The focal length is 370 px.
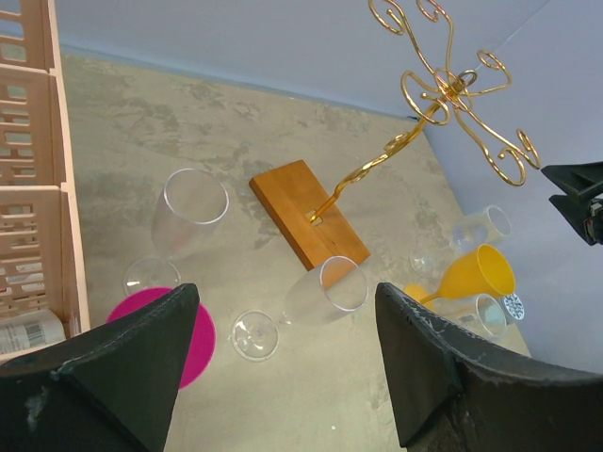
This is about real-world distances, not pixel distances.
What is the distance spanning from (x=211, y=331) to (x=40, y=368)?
0.816 feet

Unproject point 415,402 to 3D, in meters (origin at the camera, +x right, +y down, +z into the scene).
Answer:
(0.029, 0.046, 0.096)

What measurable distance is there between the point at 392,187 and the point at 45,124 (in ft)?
2.182

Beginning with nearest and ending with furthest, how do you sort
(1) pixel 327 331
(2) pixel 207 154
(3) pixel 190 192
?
(3) pixel 190 192
(1) pixel 327 331
(2) pixel 207 154

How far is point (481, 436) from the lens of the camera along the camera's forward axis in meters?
0.063

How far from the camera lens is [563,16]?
752 mm

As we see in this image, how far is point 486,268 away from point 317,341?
29.0cm

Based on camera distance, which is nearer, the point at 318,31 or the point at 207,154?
the point at 207,154

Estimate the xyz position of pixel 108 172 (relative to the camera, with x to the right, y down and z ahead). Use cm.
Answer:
(-26.9, -7.7, 49.6)

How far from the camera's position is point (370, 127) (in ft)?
2.854

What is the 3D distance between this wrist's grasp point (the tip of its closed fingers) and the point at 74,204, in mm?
124

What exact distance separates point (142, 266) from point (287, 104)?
457 mm

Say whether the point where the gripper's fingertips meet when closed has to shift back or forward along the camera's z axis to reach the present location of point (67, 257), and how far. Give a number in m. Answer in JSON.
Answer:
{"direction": "forward", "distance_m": 0.070}

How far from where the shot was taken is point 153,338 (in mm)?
102

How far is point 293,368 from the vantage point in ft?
1.635

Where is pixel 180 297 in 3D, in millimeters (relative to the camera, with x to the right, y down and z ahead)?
(-43, 23, 125)

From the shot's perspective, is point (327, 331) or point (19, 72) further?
point (327, 331)

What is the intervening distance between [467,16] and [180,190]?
0.746 metres

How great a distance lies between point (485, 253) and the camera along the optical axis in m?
0.574

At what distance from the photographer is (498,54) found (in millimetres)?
862

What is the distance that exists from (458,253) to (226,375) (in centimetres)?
57.9

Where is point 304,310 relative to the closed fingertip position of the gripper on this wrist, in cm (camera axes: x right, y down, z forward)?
(0.7, 5.4, 20.8)

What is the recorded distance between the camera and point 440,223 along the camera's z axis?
2.722ft

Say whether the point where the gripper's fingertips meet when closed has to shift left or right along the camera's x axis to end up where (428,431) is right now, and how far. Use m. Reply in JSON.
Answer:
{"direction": "right", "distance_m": 0.037}

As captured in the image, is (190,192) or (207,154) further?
(207,154)

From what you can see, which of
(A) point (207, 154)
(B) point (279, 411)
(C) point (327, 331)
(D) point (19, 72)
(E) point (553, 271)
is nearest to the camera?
(D) point (19, 72)

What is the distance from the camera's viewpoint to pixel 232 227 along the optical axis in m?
0.554
